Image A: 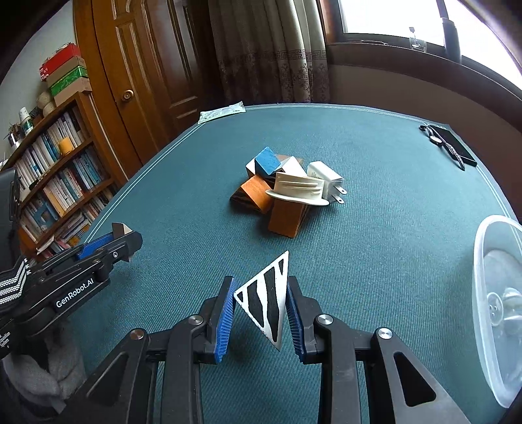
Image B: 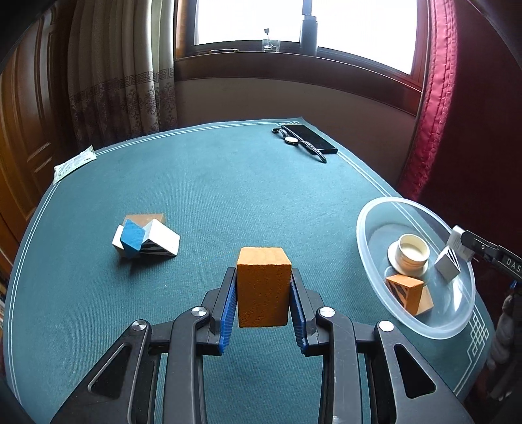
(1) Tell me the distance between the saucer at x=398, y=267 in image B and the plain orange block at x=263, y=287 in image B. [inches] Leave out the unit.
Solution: 8.0
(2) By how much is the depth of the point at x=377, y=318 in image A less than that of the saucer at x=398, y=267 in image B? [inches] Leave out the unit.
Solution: 3.2
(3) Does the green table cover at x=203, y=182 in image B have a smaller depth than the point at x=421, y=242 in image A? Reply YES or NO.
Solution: NO
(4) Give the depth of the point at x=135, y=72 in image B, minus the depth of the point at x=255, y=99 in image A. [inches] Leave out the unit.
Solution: -13.9
